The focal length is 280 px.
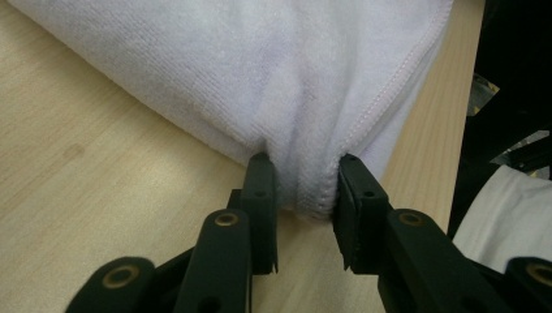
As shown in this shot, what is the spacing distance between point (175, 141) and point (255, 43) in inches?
1.95

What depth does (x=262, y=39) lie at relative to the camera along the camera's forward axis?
0.358 ft

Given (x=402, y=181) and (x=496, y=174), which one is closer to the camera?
(x=402, y=181)

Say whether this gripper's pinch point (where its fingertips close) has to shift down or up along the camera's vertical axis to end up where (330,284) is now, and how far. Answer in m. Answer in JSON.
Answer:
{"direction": "down", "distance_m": 0.042}

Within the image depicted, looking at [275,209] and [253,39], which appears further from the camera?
[253,39]

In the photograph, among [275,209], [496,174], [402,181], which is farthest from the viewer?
[496,174]

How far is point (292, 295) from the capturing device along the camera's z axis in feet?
0.335

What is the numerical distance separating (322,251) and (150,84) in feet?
0.288

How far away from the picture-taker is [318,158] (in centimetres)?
9.3

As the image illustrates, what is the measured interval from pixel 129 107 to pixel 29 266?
0.062 meters

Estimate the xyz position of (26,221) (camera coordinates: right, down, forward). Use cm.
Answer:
(-7.8, 2.0, 8.8)

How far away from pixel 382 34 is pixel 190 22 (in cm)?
11.2

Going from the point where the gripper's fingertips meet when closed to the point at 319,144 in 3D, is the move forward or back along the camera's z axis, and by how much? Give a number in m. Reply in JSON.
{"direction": "back", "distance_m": 0.019}

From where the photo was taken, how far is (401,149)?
0.148 metres

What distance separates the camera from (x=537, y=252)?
0.196 metres

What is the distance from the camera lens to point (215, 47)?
0.318 ft

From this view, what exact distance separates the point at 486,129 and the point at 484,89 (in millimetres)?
1155

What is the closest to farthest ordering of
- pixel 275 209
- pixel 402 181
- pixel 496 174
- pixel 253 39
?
1. pixel 275 209
2. pixel 253 39
3. pixel 402 181
4. pixel 496 174

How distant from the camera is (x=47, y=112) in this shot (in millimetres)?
103

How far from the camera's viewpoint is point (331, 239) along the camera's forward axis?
0.345 feet

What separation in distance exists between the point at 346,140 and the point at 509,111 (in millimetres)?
360

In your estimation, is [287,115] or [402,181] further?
[402,181]

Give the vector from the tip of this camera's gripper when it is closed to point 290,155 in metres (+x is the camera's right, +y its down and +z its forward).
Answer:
(-0.005, -0.008, -0.018)

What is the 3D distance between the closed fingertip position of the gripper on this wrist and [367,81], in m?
0.052

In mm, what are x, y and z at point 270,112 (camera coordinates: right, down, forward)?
(-2, -15, 95)

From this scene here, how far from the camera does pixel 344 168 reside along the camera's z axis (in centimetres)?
9.0

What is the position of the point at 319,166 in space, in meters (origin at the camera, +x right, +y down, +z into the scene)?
(0.014, 0.003, 0.093)
